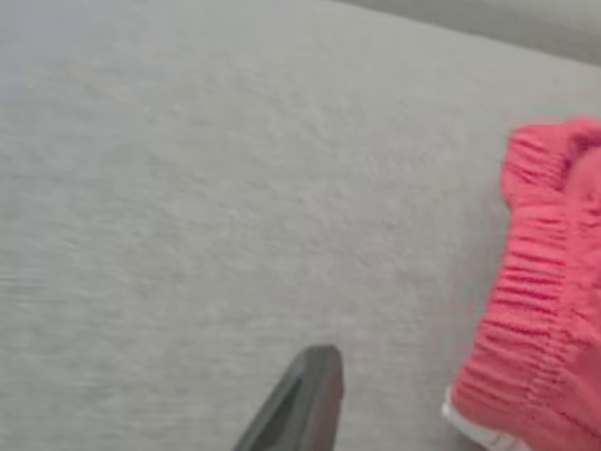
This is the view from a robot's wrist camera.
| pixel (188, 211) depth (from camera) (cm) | 20.8 |
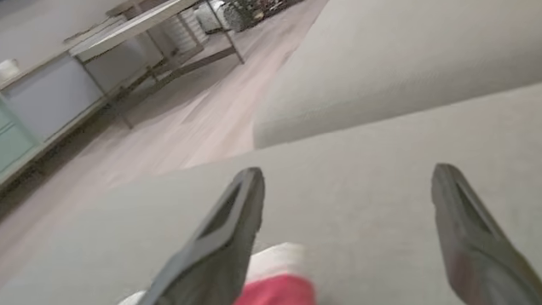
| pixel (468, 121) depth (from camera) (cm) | 35.2 |
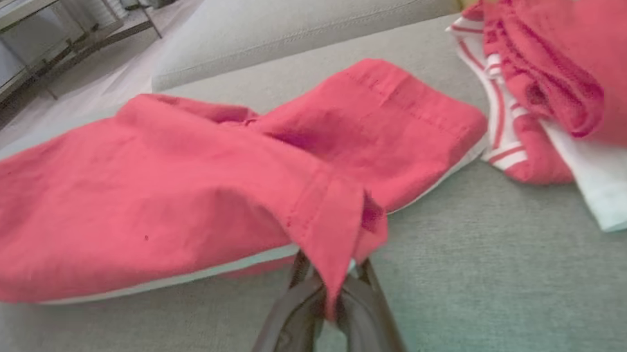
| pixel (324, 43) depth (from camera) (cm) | 54.7 |
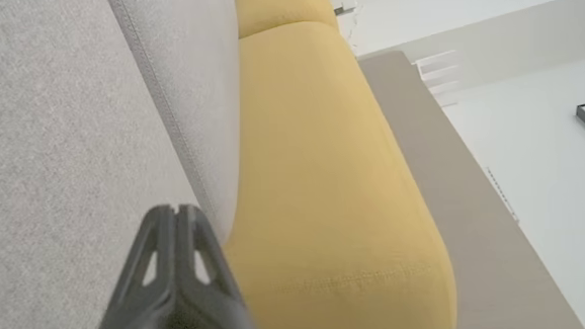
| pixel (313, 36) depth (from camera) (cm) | 157.1 |
